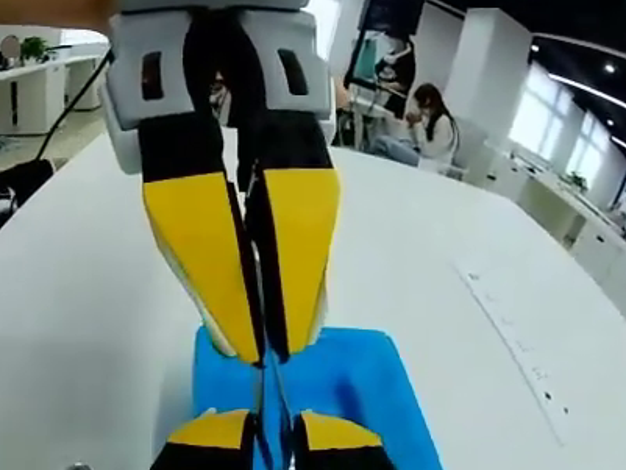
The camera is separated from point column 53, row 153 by 202cm.
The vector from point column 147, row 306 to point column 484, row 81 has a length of 432cm.
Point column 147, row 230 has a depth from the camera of 32cm.
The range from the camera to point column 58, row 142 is 222cm.
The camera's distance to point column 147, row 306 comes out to 23cm.
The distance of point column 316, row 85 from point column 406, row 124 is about 237cm.
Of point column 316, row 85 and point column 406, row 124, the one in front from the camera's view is point column 316, row 85.
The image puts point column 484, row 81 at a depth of 335cm.
